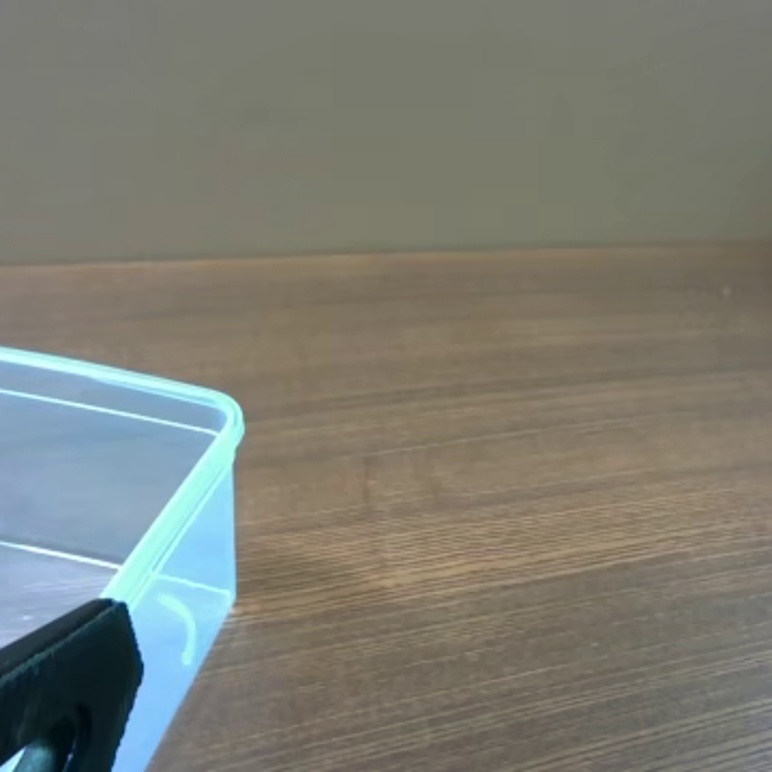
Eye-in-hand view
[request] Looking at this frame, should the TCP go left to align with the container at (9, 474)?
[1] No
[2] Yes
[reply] [2] Yes
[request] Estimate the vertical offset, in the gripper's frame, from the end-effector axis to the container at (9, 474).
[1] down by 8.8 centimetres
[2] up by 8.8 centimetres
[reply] [1] down by 8.8 centimetres
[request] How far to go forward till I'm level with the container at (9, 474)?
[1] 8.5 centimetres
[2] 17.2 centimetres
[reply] [2] 17.2 centimetres
